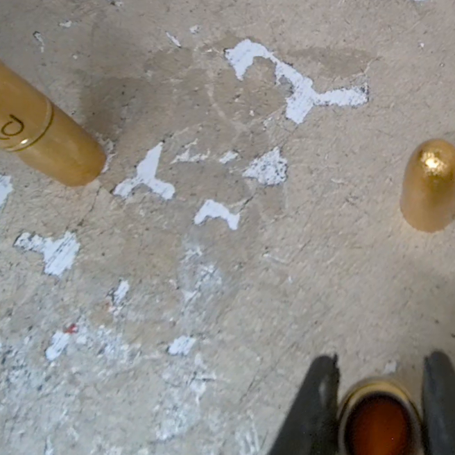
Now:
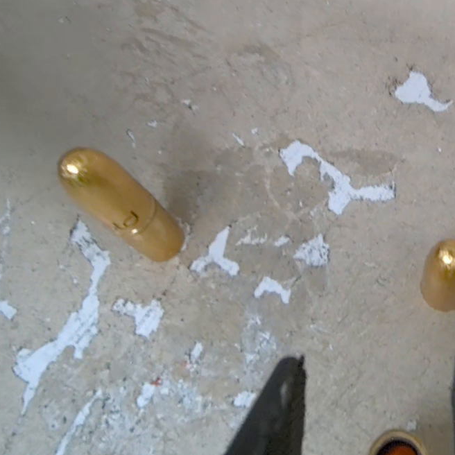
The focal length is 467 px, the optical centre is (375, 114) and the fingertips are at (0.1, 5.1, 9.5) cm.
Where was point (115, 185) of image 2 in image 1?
out of view
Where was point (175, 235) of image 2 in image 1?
[93, 153]
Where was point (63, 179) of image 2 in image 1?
out of view
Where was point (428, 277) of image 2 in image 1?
[410, 192]
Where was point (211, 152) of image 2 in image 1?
[139, 56]
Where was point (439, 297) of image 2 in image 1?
[423, 215]
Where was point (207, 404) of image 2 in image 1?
[134, 353]
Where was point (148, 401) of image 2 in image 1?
[60, 352]
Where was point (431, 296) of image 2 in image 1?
[413, 215]
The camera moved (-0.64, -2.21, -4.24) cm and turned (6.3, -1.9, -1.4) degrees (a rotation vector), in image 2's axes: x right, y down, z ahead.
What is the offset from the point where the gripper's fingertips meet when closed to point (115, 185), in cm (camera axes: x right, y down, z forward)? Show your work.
In image 1: out of view, so can't triangulate
Depth by eye ≈ 16.8 cm
Right of the camera ≈ -9.3 cm
Down from the camera ≈ 2.4 cm
Offset = (right, down, depth) − fingertips = (-9.3, 2.4, 16.8) − (0.1, 5.1, 9.5) = (-9.4, -2.7, 7.3) cm
If I closed now, would that point be between the fingertips? no
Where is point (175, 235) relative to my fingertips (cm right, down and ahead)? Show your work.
In image 1: (93, 153)
Lens distortion: small
Without the rotation = (93, 153) rotated by (-6.3, 1.9, 1.4) degrees = (108, 197)
Shift in x = 108 − 175 = -67 px
Pixels from centre = 108 − 375 = -267 px
Depth = (focal length × move right − pixels from centre × move ahead) ÷ shift = (467 × (-0.64) − (-267) × (-4.24)) ÷ (-67) = (-298.88 − 1132.08) ÷ (-67) = -1430.96 ÷ (-67) = 21.4 cm
Right of the camera ≈ -9.1 cm
Down from the camera ≈ 5.2 cm
Offset = (right, down, depth) − fingertips = (-9.1, 5.2, 21.4) − (0.1, 5.1, 9.5) = (-9.2, 0.1, 11.9) cm
If I closed now, would that point be between the fingertips? no
